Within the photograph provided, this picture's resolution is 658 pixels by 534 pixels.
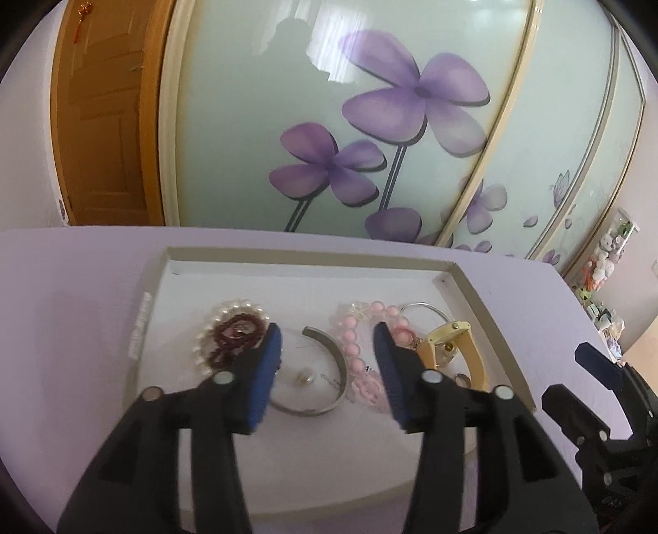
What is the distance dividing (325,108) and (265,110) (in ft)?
0.413

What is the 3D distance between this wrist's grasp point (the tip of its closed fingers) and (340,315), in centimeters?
7.4

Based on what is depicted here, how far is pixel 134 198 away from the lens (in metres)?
0.948

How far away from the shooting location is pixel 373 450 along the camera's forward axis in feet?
0.426

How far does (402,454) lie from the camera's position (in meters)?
0.129

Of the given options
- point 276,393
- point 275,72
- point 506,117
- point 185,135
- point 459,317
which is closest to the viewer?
point 276,393

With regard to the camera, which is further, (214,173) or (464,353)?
(214,173)

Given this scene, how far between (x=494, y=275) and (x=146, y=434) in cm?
42.0

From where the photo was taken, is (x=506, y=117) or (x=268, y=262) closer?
(x=268, y=262)

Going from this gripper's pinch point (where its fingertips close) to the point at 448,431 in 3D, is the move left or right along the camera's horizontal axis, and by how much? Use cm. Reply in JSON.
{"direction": "right", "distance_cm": 3.3}

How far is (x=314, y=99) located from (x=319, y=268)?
412mm

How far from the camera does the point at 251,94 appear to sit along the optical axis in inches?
15.98

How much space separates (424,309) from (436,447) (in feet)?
0.650

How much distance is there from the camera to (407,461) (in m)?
0.126

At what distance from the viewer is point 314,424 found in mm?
136

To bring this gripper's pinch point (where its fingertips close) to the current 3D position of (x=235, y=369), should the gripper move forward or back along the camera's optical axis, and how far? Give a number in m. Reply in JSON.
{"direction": "back", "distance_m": 0.047}

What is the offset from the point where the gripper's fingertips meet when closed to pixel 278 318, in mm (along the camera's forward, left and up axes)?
(55, 37, -4)

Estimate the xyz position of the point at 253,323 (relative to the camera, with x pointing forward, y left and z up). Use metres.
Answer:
(0.173, 0.053, -0.039)

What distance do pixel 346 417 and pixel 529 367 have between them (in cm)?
23.4

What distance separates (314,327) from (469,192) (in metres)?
0.712

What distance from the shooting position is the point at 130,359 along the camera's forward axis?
10.6cm

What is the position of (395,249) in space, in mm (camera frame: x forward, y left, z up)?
(302, -82, 22)

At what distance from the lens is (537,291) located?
1.121 feet

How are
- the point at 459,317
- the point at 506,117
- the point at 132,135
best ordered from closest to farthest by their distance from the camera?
the point at 459,317, the point at 506,117, the point at 132,135

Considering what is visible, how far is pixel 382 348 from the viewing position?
0.346ft

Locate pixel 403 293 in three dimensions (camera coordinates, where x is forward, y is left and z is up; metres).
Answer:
(0.240, -0.074, -0.025)
